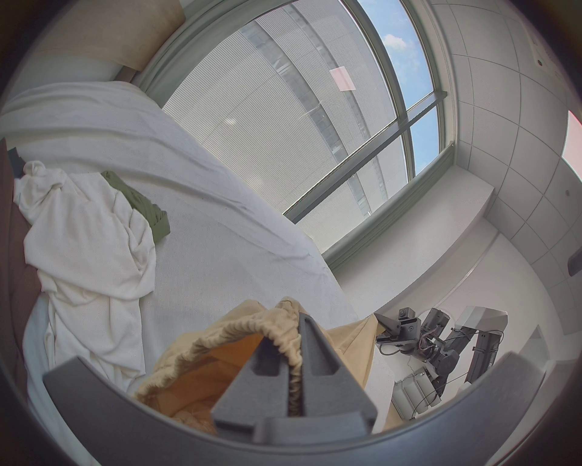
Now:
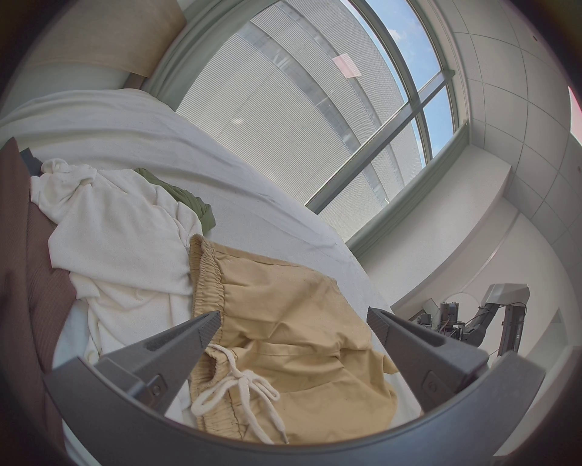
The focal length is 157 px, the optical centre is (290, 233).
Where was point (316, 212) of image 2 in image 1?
[294, 221]
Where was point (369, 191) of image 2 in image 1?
[353, 203]
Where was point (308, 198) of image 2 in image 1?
[289, 205]
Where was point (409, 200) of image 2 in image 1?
[391, 215]
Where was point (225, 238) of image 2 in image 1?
[180, 245]
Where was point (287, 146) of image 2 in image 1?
[271, 153]
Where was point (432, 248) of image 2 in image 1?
[409, 263]
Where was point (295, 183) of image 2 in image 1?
[277, 189]
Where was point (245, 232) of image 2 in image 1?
[203, 240]
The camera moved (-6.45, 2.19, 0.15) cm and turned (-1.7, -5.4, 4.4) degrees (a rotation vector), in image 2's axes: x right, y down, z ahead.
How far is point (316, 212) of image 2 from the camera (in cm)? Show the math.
In image 1: (294, 221)
Lens distortion: small
Corrected for the turn = (294, 221) rotated by (1.7, 5.4, -4.4) degrees = (308, 215)
Disparity in x = 308 - 316 = -8 px, too small to triangulate
Estimated depth ≈ 148.4 cm
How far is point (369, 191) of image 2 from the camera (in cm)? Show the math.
In image 1: (353, 203)
Lens distortion: too large to triangulate
Estimated depth ≈ 154.8 cm
